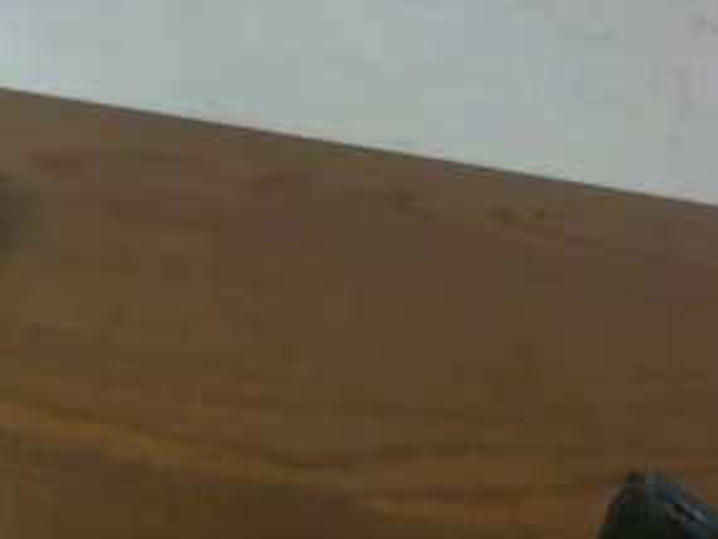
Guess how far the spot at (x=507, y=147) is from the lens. 24.9 in.
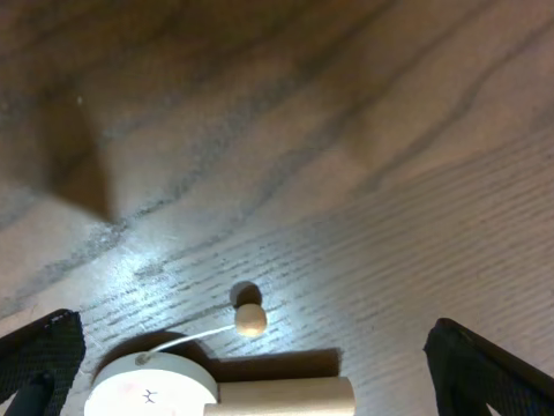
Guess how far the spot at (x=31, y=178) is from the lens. 4.3 in.
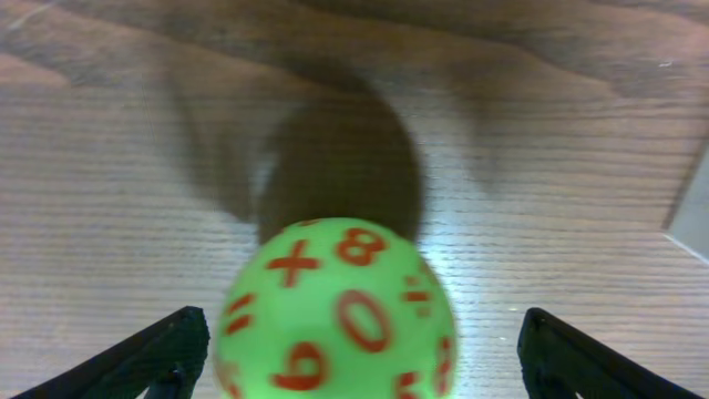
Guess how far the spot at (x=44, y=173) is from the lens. 4.6 in.
